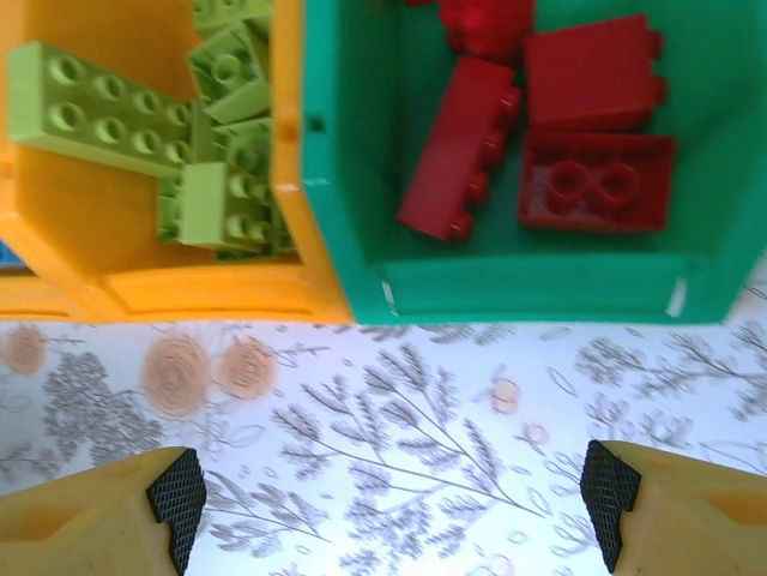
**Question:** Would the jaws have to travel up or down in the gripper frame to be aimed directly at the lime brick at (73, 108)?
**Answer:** up

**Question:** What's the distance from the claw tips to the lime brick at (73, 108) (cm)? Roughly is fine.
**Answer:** 16

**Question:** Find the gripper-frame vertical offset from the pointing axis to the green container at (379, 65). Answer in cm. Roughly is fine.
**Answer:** up by 7

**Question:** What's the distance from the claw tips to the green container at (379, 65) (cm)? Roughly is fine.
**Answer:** 14

